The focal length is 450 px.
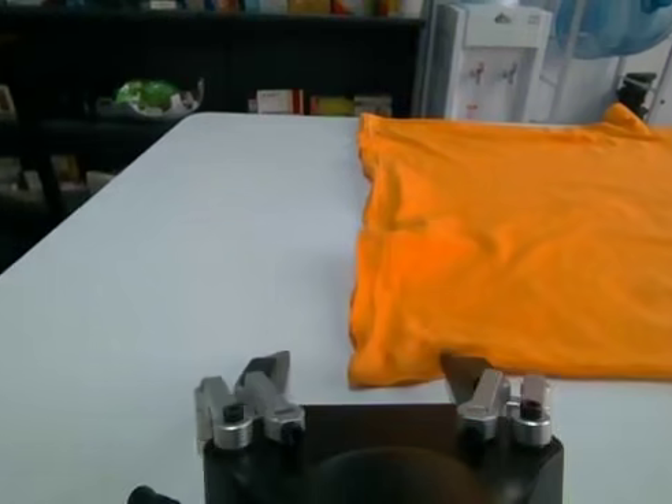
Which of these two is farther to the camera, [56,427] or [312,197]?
[312,197]

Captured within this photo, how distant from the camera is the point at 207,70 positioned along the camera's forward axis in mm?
1772

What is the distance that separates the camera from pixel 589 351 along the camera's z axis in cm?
23.9

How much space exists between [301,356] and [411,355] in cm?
5.8

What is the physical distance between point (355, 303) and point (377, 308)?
0.043 feet

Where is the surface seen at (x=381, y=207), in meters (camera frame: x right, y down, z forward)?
(0.038, -0.037, 0.375)

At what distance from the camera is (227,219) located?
0.366m

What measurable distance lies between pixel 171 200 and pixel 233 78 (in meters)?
1.549

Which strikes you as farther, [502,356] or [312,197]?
[312,197]

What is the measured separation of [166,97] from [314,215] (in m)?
1.453

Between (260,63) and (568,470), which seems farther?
(260,63)

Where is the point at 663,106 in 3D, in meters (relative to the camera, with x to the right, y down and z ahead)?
(1.340, -0.596, 1.821)

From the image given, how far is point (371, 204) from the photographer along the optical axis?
1.228 ft

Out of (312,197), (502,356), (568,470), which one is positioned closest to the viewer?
(568,470)

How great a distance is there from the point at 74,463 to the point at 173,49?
6.065 feet

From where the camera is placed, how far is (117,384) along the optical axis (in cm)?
22.1

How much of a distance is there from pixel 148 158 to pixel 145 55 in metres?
1.528

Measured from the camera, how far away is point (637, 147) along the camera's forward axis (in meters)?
0.528

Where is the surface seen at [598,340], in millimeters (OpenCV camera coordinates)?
(146, 49, 247)

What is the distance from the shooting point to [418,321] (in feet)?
0.844

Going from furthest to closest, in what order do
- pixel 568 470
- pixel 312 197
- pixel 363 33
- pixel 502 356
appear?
pixel 363 33, pixel 312 197, pixel 502 356, pixel 568 470

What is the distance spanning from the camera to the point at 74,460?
185mm

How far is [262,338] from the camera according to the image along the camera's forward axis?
0.250 m
